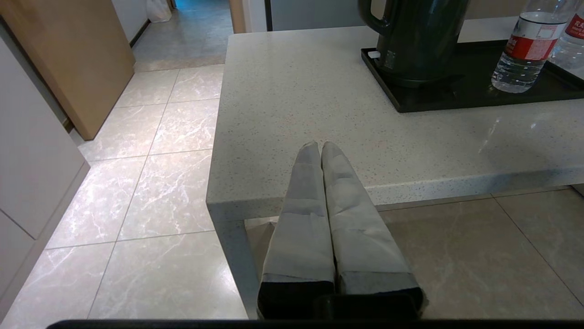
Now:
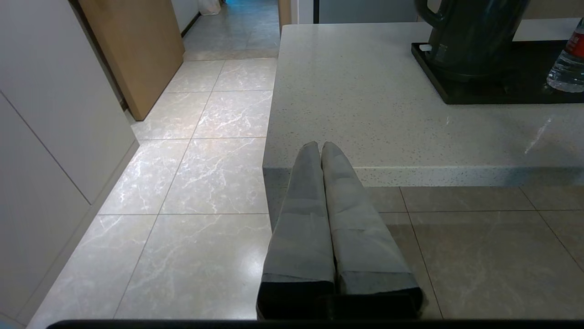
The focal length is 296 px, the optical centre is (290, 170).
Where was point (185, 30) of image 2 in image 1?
[134, 40]
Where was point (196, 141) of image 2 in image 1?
[153, 158]
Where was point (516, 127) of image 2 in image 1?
[467, 133]
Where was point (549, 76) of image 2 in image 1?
[493, 77]
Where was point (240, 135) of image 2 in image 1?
[201, 147]
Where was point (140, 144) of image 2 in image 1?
[91, 166]
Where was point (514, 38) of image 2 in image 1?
[458, 40]
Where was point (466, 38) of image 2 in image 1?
[412, 44]
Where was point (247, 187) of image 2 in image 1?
hidden
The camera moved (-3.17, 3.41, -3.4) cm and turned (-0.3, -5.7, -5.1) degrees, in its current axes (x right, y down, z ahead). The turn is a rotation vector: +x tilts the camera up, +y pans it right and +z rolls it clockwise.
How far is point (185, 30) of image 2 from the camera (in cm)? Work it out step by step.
Match in image 1: (134, 40)
Lens distortion: small
Without the rotation = (134, 40) rotated by (0.3, 5.7, 5.1) degrees = (181, 32)
Shift in x = 181 - 185 = -4 px, too small to triangulate
Depth ≈ 327.2 cm
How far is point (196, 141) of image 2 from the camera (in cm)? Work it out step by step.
Match in image 1: (153, 158)
Lens distortion: small
Without the rotation = (153, 158) rotated by (0.3, 5.7, 5.1) degrees = (189, 147)
Shift in x = 189 - 196 = -7 px, too small to triangulate
Depth ≈ 183.8 cm
